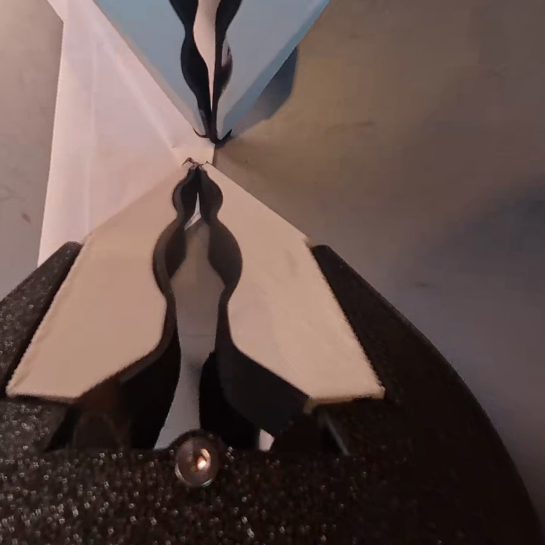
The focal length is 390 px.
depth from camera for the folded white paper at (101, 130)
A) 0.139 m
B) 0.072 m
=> A
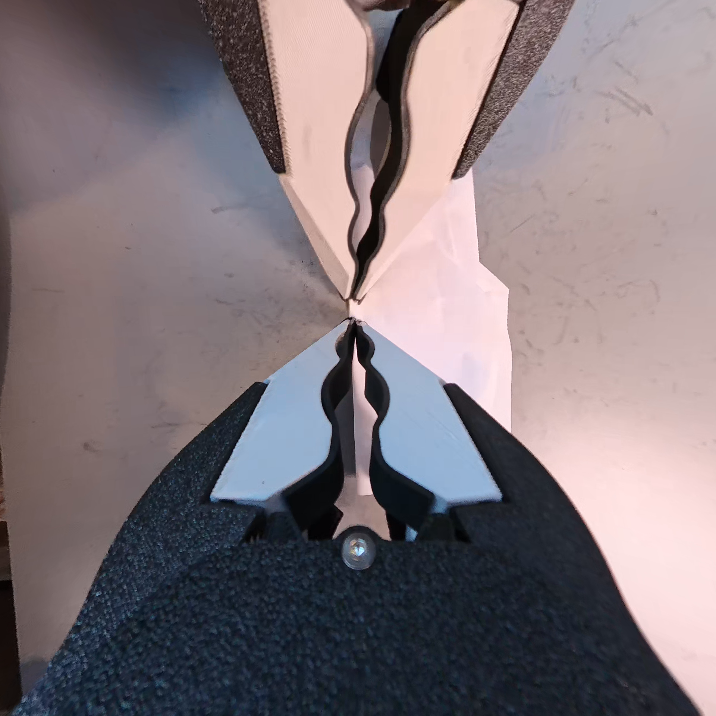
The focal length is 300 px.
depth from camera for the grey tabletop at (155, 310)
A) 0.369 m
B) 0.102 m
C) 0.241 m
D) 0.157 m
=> D
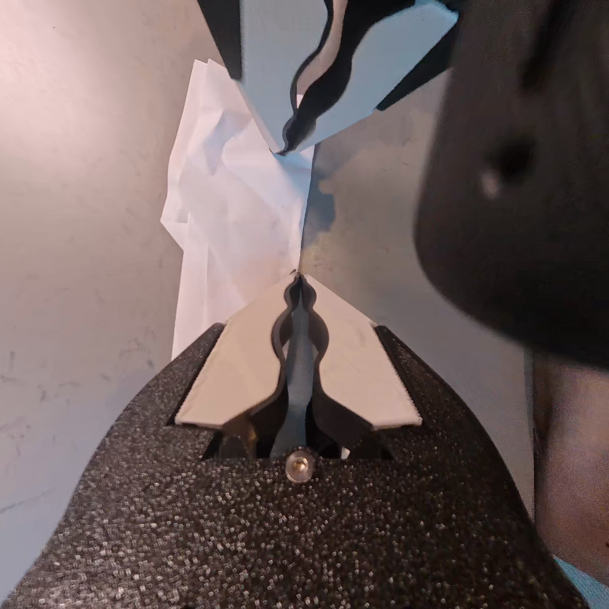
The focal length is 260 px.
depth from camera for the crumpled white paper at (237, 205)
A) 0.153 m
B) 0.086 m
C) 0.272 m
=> A
